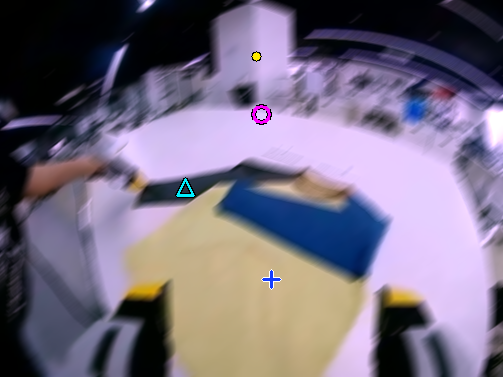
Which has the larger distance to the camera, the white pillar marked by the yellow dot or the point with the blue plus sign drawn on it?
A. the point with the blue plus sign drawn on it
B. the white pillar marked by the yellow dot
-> B.
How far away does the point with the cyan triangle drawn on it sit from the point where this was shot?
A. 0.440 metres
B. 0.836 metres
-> A.
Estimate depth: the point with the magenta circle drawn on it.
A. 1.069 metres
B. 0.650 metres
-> A.
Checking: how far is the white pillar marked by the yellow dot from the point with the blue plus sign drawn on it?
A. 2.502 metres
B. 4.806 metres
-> A.
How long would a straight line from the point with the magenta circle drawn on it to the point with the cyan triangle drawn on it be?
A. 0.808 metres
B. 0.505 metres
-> A.
